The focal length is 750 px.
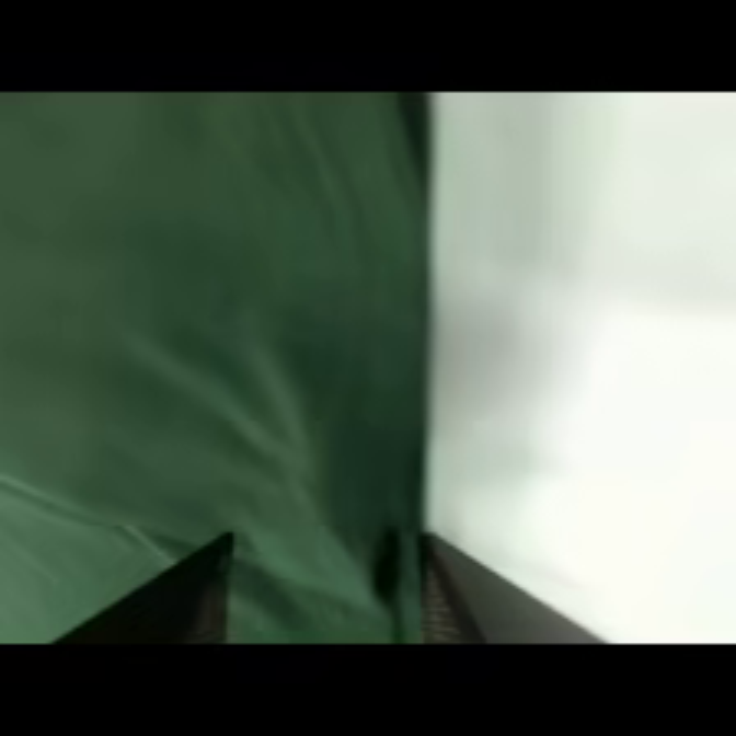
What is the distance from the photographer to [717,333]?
141mm

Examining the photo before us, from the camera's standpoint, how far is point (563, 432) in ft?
0.561

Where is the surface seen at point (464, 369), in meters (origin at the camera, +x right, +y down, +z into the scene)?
(0.033, -0.009, 0.172)

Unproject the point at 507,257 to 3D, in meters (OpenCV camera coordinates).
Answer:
(0.038, -0.030, 0.150)

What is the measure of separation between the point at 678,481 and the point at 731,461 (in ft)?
0.040

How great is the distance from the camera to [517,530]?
19.7 centimetres

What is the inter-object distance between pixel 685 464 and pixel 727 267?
4.8 centimetres

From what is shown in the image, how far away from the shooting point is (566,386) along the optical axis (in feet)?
0.535

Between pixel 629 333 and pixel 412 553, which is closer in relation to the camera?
pixel 629 333

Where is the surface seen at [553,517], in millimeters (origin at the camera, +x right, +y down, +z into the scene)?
(59, 27, 189)

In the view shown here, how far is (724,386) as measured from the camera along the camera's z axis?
0.483 ft

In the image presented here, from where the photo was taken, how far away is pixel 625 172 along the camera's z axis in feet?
0.429

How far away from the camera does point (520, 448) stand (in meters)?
0.179

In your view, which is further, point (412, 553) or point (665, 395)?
point (412, 553)

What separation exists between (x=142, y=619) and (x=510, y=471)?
0.095 meters

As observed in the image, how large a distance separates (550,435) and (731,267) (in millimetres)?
54

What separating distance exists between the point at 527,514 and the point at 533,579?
25 millimetres

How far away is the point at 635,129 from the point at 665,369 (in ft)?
0.160

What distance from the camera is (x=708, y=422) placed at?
0.154 meters

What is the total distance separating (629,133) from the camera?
0.127 meters

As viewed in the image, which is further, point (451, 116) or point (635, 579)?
point (635, 579)
